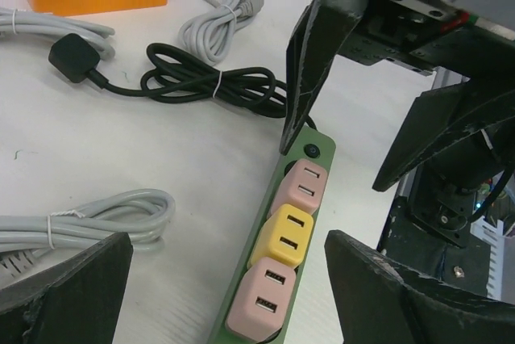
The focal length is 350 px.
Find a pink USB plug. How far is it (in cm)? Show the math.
Location: (254, 320)
Opposite edges: (248, 339), (276, 260)
Size in pixels = sqrt((276 - 248)**2 + (339 - 260)**2) = 84 px
Physical size ~ 5.1 cm
Depth = focal length * physical size / size in pixels = 350 * 5.1 / 84 = 21.2 cm
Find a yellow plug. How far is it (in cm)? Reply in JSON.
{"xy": [285, 233], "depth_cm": 22.5}
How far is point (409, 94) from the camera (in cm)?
49.2
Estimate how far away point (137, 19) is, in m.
0.41
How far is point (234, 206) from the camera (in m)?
0.32
